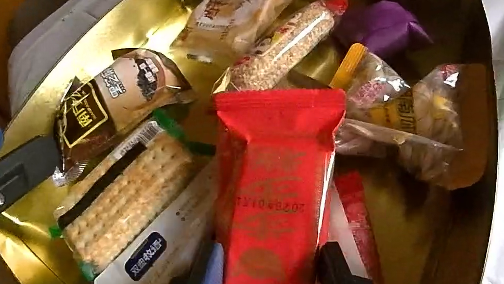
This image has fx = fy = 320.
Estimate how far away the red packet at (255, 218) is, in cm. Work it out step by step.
Real size ≈ 4.4 cm
Edge pixels: (216, 218), (327, 220)
Size in the image = √((327 - 216)² + (220 - 218)²) = 111 px
Distance from the camera = focal length × real size / size in the image = 320 × 4.4 / 111 = 12.7 cm
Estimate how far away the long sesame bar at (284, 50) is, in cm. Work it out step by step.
Real size ≈ 2.3 cm
Edge pixels: (272, 35), (296, 65)
Size in the image = √((296 - 272)² + (65 - 35)²) = 38 px
Distance from the camera = focal length × real size / size in the image = 320 × 2.3 / 38 = 19.4 cm
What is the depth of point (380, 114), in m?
0.141
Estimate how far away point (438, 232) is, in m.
0.138
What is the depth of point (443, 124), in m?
0.122
